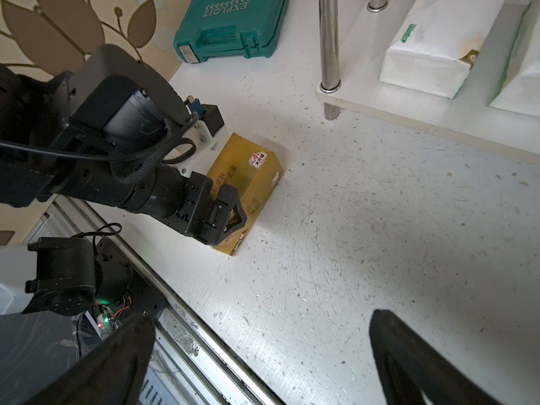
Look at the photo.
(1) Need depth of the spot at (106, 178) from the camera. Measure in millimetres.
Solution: 178
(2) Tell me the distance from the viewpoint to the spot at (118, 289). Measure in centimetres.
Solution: 35.8
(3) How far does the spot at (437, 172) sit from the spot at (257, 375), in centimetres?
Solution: 36.1
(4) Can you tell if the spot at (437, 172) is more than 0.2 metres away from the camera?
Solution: yes
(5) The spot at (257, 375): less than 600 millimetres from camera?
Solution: yes
